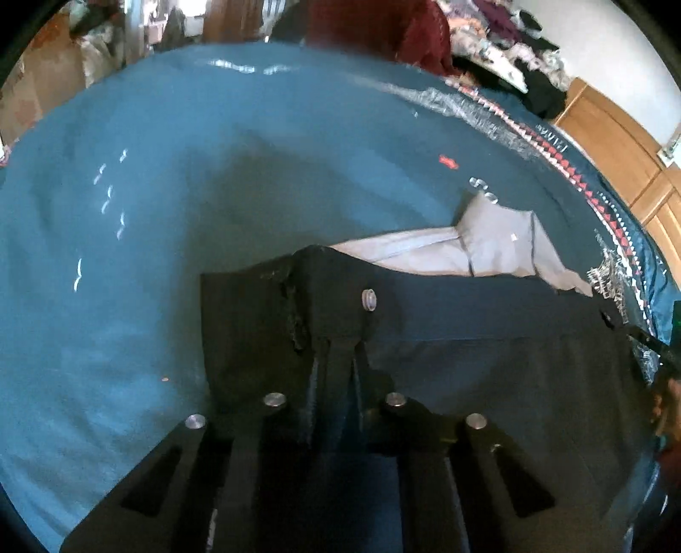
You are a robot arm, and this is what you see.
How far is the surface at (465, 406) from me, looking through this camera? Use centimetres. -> 13.1 centimetres
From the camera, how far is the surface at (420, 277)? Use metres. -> 0.169 metres
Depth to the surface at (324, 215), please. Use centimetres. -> 17.9 centimetres
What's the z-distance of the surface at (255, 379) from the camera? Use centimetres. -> 11.3 centimetres
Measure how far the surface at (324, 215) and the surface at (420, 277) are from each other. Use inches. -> 3.1 inches
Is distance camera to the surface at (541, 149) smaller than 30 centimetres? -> no
